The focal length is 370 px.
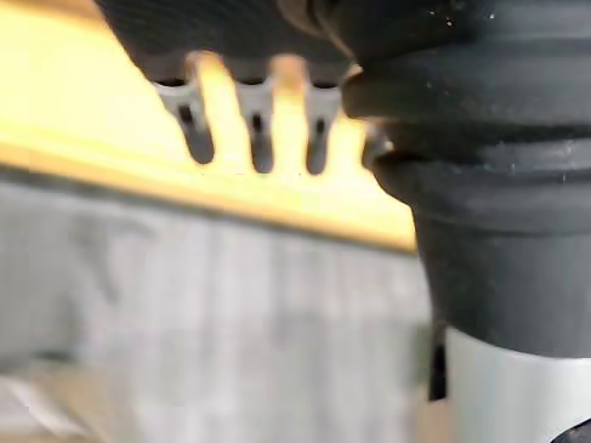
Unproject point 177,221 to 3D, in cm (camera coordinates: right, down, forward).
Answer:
(-18.0, 0.0, 55.0)

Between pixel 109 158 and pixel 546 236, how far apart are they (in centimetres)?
37.2

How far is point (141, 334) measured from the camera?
47.3 centimetres

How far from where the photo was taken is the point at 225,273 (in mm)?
568

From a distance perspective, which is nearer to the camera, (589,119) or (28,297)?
(589,119)

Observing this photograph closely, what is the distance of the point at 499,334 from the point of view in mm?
76

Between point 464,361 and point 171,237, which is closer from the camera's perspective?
point 464,361

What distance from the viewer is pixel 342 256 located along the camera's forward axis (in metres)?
0.71

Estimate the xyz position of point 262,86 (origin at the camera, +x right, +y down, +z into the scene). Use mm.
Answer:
(-10, -42, 116)

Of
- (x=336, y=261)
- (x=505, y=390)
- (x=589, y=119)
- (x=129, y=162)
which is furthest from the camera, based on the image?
(x=336, y=261)

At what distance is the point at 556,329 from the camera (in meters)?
0.07

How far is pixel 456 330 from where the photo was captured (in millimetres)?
83

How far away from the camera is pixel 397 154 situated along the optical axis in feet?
0.25

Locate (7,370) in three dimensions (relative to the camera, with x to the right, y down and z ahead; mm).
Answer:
(-325, 169, 385)

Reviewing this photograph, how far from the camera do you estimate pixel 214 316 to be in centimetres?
53.7

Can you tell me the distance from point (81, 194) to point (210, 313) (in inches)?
9.65

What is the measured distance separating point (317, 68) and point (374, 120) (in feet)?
0.11

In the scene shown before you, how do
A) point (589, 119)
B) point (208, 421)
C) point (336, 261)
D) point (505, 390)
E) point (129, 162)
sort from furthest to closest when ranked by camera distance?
1. point (336, 261)
2. point (208, 421)
3. point (129, 162)
4. point (505, 390)
5. point (589, 119)

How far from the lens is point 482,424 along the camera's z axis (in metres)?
0.09

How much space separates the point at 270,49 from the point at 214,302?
0.49 m

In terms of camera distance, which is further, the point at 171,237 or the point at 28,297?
the point at 171,237

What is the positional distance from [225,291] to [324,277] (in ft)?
0.66
